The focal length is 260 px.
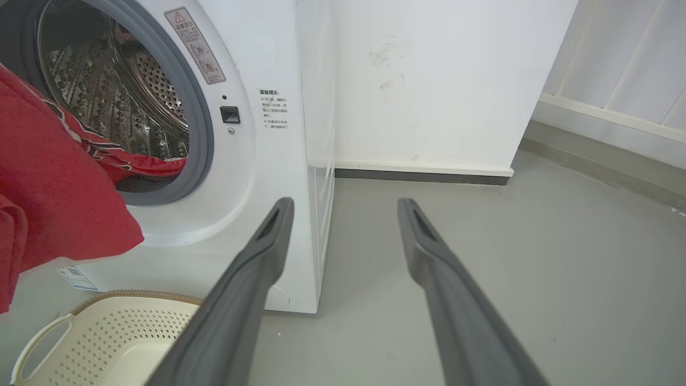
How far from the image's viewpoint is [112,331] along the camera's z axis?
1.685ft

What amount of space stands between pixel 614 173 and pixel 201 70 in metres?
1.482

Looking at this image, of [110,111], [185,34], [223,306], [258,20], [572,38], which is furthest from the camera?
[572,38]

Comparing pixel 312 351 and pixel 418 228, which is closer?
pixel 418 228

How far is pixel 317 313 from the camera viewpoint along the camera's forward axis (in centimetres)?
62.3

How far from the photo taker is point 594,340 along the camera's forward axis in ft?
1.835

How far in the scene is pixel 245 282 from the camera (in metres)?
0.075

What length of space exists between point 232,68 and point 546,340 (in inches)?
31.17

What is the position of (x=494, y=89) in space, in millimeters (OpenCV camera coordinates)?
(491, -316, 836)

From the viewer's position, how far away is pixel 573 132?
4.331 feet

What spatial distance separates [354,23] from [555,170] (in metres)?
1.034

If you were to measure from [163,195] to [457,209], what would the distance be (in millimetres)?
855

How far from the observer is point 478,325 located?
62 mm

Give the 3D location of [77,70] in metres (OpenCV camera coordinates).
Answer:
(-0.530, -0.238, 0.511)

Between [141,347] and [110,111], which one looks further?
[110,111]

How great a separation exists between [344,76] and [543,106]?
1138 millimetres

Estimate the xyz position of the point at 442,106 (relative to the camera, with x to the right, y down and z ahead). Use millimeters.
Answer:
(338, -275, 880)

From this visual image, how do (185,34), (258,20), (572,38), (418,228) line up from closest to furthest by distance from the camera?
(418,228) < (258,20) < (185,34) < (572,38)

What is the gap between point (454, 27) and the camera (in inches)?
29.43

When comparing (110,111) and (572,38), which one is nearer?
(110,111)

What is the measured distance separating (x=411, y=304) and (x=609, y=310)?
19.29 inches

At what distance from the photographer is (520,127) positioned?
0.897m

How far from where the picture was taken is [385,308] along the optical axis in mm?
633
